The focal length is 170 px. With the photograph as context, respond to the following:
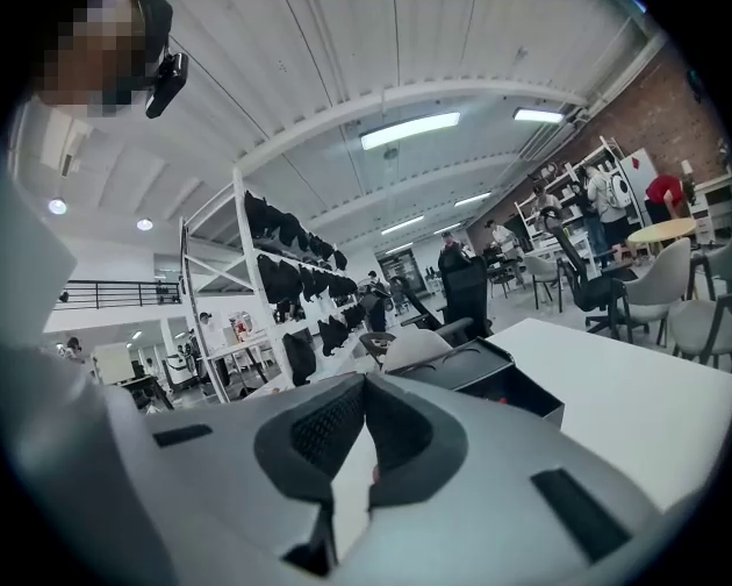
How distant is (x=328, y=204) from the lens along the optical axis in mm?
2960

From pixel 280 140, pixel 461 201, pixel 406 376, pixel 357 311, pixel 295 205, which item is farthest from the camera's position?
pixel 461 201

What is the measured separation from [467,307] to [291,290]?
42.48 inches

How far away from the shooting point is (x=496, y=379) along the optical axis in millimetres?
245

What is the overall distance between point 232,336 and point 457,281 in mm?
2559

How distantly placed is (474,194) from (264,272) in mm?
5181

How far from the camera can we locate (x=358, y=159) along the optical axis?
82.74 inches

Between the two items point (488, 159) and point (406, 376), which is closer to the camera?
point (406, 376)

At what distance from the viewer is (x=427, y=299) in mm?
4459

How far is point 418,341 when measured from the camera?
0.804m

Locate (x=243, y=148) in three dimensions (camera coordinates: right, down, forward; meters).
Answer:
(-1.261, -1.479, 1.256)

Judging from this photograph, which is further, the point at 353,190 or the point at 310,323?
the point at 353,190

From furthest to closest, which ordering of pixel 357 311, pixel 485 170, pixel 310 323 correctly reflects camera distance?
1. pixel 485 170
2. pixel 357 311
3. pixel 310 323

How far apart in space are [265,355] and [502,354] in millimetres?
4511

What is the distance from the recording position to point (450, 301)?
4.170ft

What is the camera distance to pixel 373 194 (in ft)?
10.056

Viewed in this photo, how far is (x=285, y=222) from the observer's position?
1.071 metres

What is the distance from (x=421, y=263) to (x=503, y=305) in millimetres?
2298

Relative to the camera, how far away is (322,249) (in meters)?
1.755

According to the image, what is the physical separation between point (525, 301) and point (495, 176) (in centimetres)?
332.0

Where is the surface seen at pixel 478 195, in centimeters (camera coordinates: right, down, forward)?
(284.8, -244.7, 365.1)

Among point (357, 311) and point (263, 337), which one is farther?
point (357, 311)

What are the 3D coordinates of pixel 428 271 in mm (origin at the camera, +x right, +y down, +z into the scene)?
(1628, -560, 4425)
